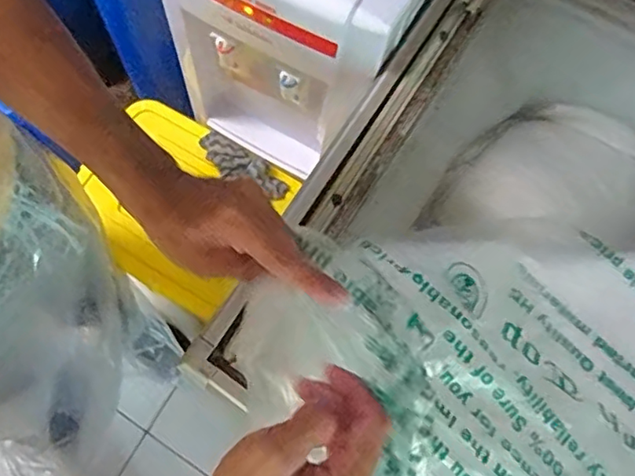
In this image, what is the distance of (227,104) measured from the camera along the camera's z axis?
102.2cm

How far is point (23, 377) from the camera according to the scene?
33.51 inches

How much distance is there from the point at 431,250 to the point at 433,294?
0.188 ft

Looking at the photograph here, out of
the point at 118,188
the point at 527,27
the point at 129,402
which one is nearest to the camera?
the point at 118,188

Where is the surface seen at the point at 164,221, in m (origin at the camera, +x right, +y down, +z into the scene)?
(-0.107, -0.011, 0.393)

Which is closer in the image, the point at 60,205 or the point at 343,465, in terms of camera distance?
the point at 343,465

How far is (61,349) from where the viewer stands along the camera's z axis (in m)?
0.912

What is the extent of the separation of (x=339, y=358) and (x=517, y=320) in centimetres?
20.9

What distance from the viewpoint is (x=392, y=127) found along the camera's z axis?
0.624 metres

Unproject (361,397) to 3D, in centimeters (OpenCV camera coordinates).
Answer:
(2.5, 9.6, 37.3)

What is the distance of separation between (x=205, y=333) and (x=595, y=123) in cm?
57.5

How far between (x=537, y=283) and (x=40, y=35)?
1.549 ft

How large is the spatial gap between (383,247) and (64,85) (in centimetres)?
29.1

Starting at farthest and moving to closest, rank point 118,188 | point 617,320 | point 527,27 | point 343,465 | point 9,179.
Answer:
point 527,27 > point 617,320 > point 9,179 > point 118,188 > point 343,465

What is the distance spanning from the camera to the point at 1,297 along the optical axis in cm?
55.7

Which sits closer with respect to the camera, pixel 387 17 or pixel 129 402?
pixel 387 17

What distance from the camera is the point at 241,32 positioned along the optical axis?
2.174 feet

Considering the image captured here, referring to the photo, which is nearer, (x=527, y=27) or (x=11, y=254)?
(x=11, y=254)

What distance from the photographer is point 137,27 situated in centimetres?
86.4

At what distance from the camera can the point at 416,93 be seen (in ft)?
2.115

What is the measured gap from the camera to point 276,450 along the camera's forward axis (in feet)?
1.089

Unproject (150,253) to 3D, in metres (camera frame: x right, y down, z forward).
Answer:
(-0.286, 0.027, 0.963)

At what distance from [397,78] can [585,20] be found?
26.6cm
